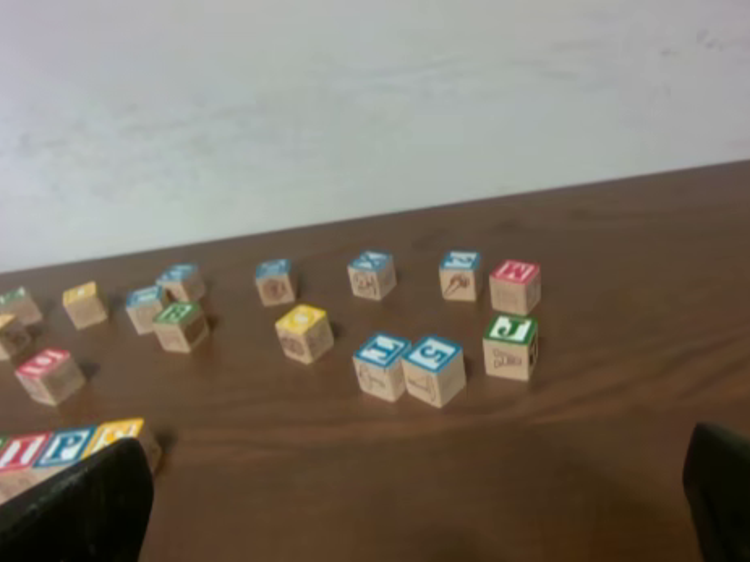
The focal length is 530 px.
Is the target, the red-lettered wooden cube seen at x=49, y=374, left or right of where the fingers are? Left
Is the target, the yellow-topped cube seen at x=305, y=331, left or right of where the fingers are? Left
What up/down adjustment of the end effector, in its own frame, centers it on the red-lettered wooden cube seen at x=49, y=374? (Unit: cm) 15.1cm down
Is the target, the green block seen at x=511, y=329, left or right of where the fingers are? Right
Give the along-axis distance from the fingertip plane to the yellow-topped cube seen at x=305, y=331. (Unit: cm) Approx. 26.4cm
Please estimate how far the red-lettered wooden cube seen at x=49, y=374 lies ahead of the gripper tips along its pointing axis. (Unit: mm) Approx. 257mm
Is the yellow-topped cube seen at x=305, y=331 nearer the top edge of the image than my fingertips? Yes
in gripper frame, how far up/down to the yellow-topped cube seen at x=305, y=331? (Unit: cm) 11.6cm down
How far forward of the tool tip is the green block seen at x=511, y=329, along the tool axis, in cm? Approx. 23.2cm
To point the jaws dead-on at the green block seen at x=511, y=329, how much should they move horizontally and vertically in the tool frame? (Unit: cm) 6.7cm right, then 9.7cm down
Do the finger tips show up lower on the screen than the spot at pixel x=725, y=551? No
